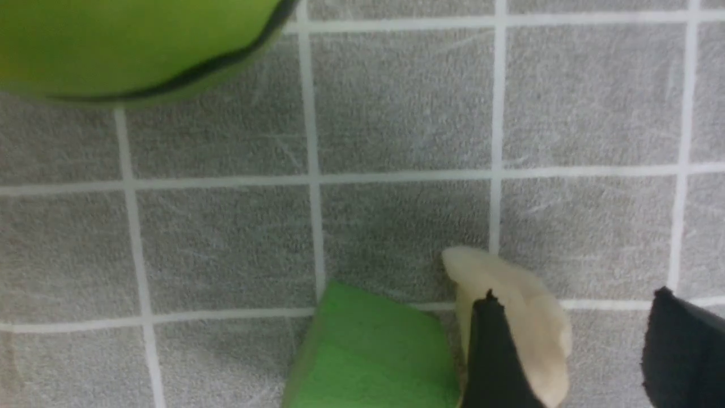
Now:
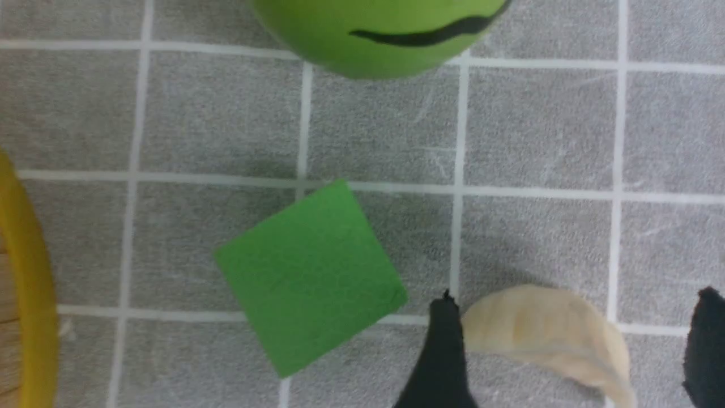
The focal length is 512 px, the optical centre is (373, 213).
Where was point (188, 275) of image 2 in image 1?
[28, 292]
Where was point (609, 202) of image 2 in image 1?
[487, 180]
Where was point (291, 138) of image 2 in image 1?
[106, 133]
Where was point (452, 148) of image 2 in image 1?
[301, 134]
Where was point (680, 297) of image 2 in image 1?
[565, 273]
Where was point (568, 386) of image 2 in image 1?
hidden
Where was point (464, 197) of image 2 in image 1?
[321, 186]
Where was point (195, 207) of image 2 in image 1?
[16, 220]
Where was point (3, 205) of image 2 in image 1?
out of view
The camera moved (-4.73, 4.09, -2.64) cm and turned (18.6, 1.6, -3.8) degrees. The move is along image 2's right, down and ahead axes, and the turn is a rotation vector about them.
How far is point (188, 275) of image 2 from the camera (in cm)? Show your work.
Same point in image 1: (28, 292)
Lens distortion: small
With the camera's turn undone = (28, 292) rotated by (-18.6, -1.6, 3.8) degrees = (-42, 454)
Shift in x = -42 - 188 = -230 px
Pixels from centre = -42 - 373 = -415 px
Depth = (focal length * move right - pixels from centre * move ahead) / shift = (512 * (-4.73) - (-415) * (-2.64)) / (-230) = (-2421.76 - 1095.6) / (-230) = -3517.36 / (-230) = 15.3 cm
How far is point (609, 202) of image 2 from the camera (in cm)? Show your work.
Same point in image 1: (487, 180)
Lens distortion: small
With the camera's turn undone = (487, 180) rotated by (-18.6, -1.6, 3.8) degrees = (472, 356)
Shift in y = 356 - 202 = 154 px
Pixels from centre = 356 - 213 = 143 px
Depth = (focal length * move down - pixels from centre * move ahead) / shift = (512 * 4.09 - 143 * (-2.64)) / 154 = (2094.08 - (-377.52)) / 154 = 2471.6 / 154 = 16.0 cm
